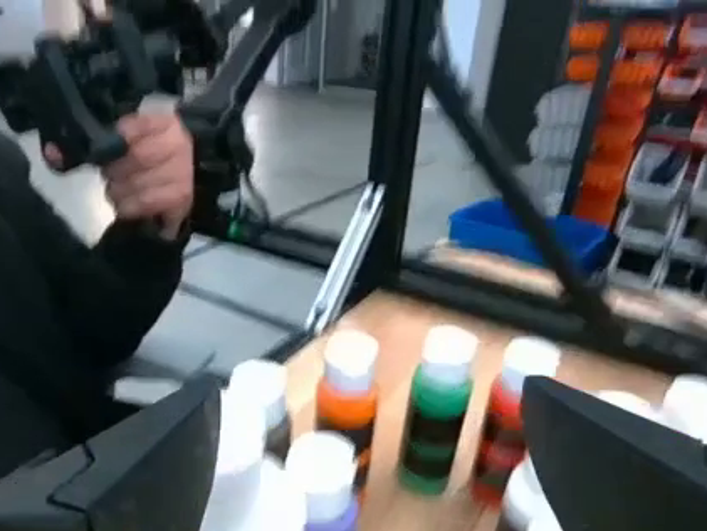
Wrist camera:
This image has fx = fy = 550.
the 3d offset from hand to the white bottle at (x=234, y=504) in hand frame
(Unit: centimeters) Use signs: + is right and up and forward.
Answer:
[-2.8, -2.6, -0.1]
